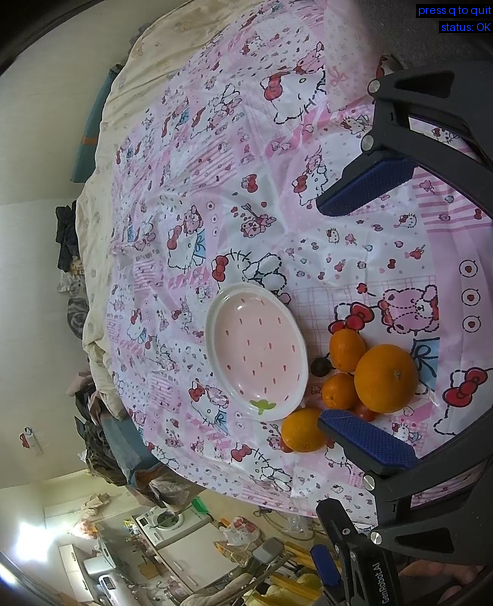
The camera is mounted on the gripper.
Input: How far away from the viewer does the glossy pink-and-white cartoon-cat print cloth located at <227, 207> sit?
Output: 12.6 in
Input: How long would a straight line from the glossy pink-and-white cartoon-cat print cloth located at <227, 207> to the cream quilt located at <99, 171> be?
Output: 38.2 in
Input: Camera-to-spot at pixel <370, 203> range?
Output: 7.4 in
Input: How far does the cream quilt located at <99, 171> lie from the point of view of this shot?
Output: 30.7 in
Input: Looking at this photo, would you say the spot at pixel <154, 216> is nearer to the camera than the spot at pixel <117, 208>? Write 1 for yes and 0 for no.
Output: 1
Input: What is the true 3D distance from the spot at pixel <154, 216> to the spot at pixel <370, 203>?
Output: 18.0 in
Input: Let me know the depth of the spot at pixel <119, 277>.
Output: 28.5 in
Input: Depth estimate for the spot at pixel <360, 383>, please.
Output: 7.3 in
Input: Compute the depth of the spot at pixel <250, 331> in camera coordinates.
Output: 13.7 in
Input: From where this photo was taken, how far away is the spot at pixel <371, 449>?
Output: 2.7 in
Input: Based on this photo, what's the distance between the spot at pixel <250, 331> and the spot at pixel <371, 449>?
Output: 11.2 in
